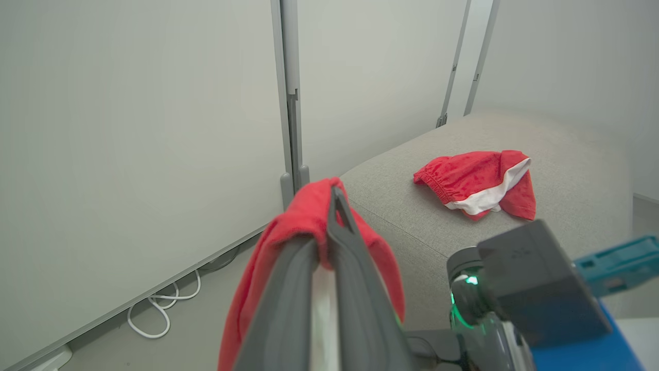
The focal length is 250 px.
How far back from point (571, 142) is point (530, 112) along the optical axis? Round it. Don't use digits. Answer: fifteen inches
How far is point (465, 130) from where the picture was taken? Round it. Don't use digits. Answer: thirty-two inches
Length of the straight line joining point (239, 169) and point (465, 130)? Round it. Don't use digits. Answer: twenty-eight inches
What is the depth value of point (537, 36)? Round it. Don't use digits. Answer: forty-one inches
